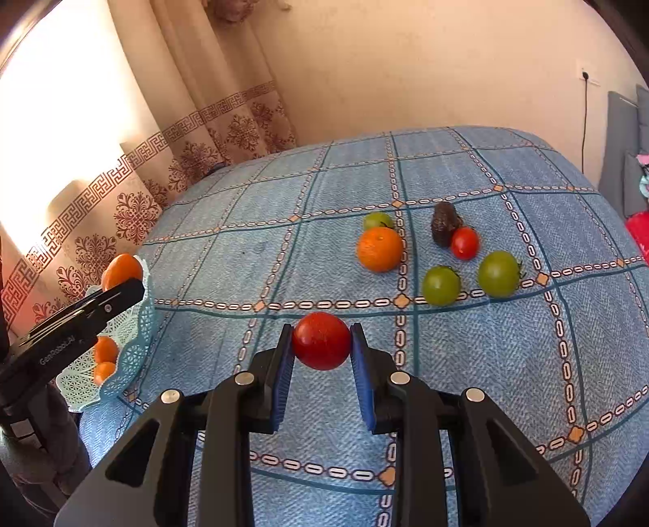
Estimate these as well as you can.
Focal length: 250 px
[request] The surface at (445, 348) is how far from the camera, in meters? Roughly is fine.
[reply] 0.15 meters
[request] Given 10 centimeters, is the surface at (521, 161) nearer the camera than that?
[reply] no
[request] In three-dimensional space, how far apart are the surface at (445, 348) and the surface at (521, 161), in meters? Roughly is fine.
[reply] 0.30 meters
